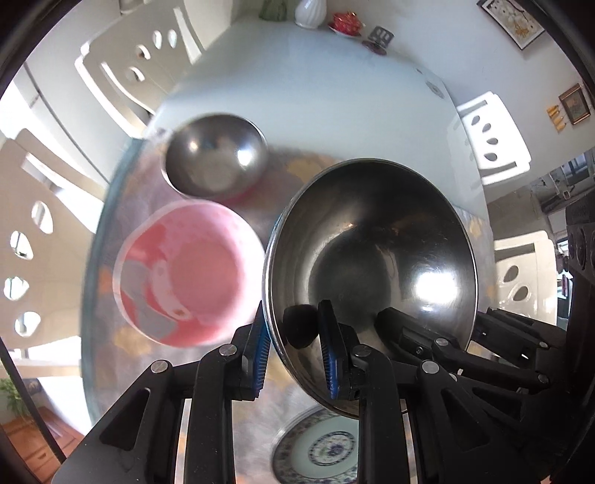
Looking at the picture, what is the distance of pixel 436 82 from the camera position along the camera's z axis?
49.1 cm

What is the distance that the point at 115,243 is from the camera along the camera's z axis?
0.207 m

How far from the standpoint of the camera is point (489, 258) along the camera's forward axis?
344mm

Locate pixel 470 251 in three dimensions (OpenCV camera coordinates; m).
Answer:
(0.113, 0.000, 0.117)

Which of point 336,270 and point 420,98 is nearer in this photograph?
point 336,270

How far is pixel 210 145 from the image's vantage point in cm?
21.8

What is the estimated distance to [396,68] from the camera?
434mm

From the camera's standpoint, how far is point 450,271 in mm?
126

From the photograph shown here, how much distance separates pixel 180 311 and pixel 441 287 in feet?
0.716

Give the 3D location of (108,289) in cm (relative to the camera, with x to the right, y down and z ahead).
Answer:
(-21.3, 4.3, 19.5)

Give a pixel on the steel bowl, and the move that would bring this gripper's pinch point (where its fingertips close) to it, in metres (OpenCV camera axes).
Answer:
[372,268], offset (0.049, -0.024, 0.009)

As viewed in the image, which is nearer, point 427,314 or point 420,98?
point 427,314

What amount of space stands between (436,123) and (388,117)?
0.174 m

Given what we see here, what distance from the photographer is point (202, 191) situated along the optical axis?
0.721ft

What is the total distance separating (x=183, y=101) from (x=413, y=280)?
14.89 inches

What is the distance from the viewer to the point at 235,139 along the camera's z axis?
0.222m

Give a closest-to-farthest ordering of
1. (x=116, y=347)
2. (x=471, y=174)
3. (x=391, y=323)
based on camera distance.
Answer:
1. (x=391, y=323)
2. (x=116, y=347)
3. (x=471, y=174)

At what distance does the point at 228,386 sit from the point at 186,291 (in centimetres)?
16.9
